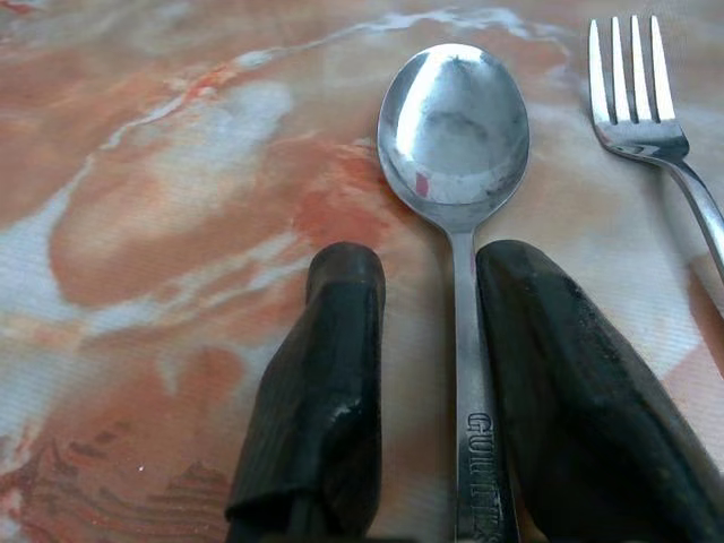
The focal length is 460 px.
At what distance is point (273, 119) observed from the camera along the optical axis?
153 millimetres

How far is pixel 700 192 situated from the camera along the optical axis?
11.5 centimetres

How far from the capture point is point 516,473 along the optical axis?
0.249ft

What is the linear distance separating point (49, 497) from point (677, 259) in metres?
0.15

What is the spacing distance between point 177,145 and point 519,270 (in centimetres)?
11.6

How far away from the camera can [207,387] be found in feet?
0.33

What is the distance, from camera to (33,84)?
177mm

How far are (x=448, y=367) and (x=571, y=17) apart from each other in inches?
6.18

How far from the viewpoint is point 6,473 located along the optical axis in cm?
9.2

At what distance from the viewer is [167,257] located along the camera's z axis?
0.12 metres

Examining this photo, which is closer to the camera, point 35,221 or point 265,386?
point 265,386

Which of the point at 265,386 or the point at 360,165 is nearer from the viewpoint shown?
the point at 265,386

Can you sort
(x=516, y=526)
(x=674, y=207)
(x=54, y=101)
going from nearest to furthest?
(x=516, y=526)
(x=674, y=207)
(x=54, y=101)

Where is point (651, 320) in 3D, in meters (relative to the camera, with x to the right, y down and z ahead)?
(0.064, 0.012, 0.101)

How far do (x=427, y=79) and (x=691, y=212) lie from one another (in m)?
0.08

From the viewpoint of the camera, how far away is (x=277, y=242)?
0.12 metres

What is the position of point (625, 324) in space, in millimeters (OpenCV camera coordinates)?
(58, 13, 100)
